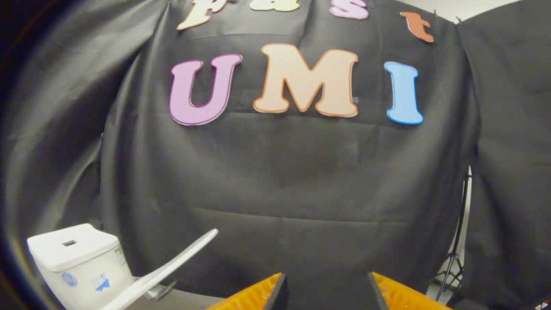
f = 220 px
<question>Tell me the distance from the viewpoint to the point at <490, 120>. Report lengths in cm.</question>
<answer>70.6 centimeters</answer>
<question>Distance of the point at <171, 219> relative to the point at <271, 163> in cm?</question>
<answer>41.7 centimeters</answer>
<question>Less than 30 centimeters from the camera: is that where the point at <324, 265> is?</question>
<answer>Nope</answer>
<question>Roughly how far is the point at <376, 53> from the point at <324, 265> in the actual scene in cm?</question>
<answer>102.7 centimeters</answer>
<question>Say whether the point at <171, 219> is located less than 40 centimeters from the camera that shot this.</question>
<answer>Nope</answer>
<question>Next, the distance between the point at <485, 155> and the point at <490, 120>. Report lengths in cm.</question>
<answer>22.6 centimeters</answer>
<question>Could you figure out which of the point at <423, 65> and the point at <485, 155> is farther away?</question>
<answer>The point at <423, 65></answer>
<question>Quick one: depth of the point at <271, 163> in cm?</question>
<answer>70.1 centimeters</answer>
